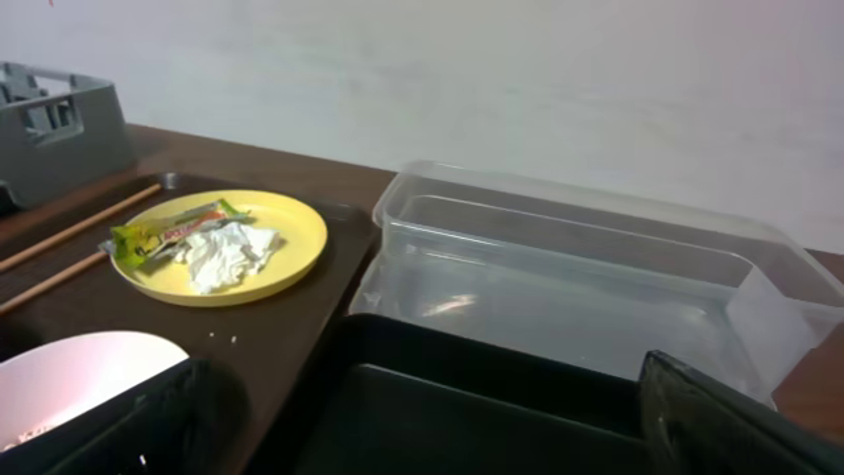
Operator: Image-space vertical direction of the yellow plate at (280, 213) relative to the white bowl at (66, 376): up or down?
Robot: Up.
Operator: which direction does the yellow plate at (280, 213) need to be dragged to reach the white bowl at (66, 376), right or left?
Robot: Left.
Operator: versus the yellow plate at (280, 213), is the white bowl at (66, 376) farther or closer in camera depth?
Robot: Closer.
